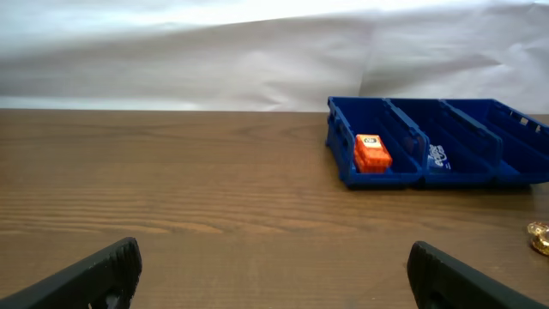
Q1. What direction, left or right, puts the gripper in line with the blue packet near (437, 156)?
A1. right

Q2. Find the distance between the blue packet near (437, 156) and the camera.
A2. 43.7 cm

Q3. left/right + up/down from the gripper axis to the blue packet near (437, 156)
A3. 24.7 cm right, 12.4 cm down

